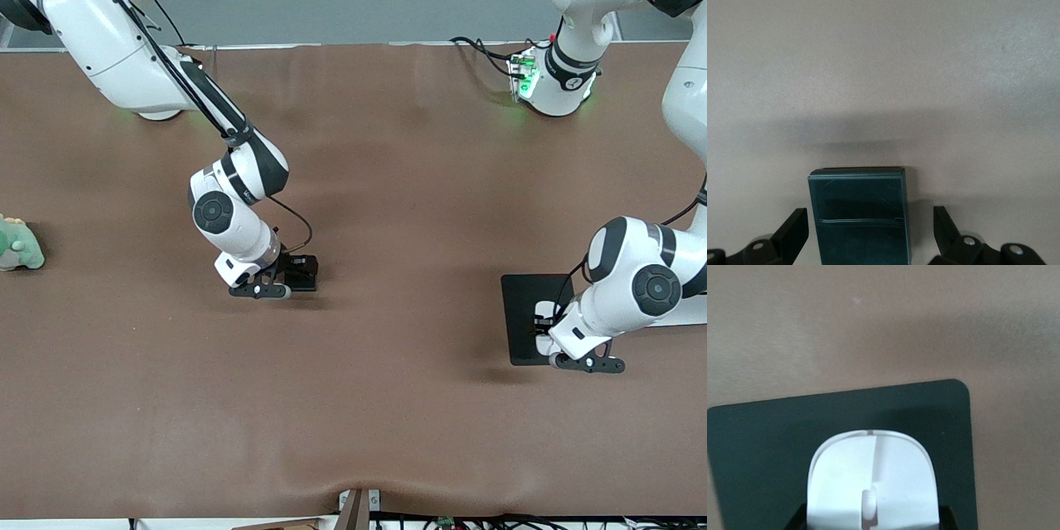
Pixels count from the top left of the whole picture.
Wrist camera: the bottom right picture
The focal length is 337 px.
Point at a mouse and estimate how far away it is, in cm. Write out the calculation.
Pixel: (872, 519)
Endpoints: (808, 519), (938, 519)
Apparent span = 938 - 808 = 130 px
Real span ~ 5.3 cm
Depth = focal length * real span / apparent span = 337 * 5.3 / 130 = 13.7 cm
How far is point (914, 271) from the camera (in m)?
0.192
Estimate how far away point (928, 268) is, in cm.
19.2
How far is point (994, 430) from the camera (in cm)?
21.2
